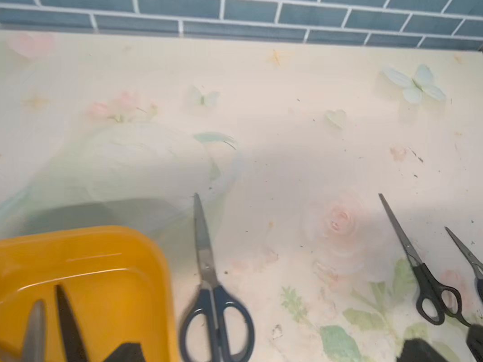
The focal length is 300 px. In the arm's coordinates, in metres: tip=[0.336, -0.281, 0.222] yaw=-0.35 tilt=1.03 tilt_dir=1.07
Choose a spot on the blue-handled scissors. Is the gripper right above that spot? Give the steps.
Blue-handled scissors: pixel (213, 299)
Where the gripper would land: (213, 359)
Offset right in the image ~ -0.005 m
Offset up in the image ~ 0.047 m
Image right, in the arm's axes = (cos(yaw), sin(yaw)) = (cos(-0.35), sin(-0.35)) = (0.939, -0.343)
Image up, in the arm's axes = (-sin(yaw), cos(yaw)) = (0.343, 0.939)
Move = offset right * image right + offset up * image up = -0.005 * (0.939, -0.343) + 0.047 * (0.343, 0.939) = (0.011, 0.046) m
New position = tip + move = (0.336, -0.281) + (0.011, 0.046) = (0.347, -0.235) m
Distance to move = sqrt(0.011**2 + 0.046**2) = 0.047 m
Lined up (within 0.02 m)? 0.047 >= 0.02, so no
